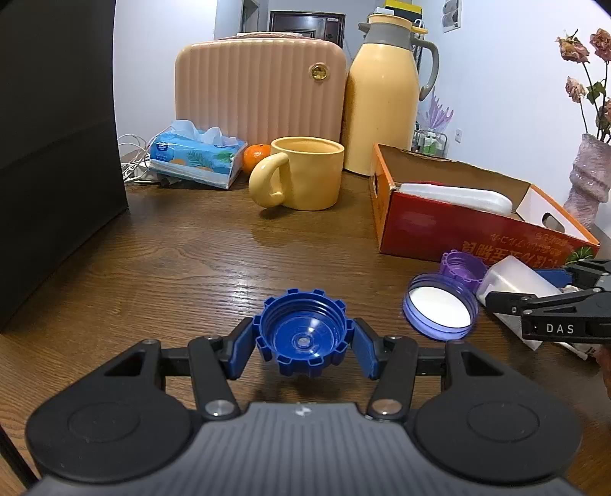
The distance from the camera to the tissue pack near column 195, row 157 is 37cm.
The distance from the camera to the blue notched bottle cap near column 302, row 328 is 16cm.
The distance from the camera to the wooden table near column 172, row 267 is 25cm.
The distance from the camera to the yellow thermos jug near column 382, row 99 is 43cm.
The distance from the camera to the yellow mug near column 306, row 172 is 33cm.
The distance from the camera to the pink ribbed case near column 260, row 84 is 42cm.
